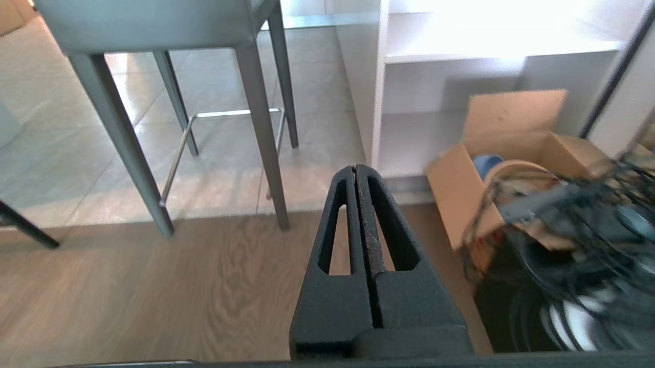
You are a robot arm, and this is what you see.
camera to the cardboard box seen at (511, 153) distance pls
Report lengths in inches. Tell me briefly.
About 37.5 inches.

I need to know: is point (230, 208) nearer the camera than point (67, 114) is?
Yep.

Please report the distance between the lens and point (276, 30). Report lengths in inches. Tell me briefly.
Estimated at 39.5 inches.

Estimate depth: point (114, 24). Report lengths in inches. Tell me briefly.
Maybe 23.9 inches.

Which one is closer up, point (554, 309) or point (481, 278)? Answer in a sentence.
Point (554, 309) is closer to the camera.

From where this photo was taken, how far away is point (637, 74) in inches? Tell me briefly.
30.4 inches from the camera.

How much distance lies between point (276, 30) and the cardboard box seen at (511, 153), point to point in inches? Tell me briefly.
Approximately 31.3 inches.

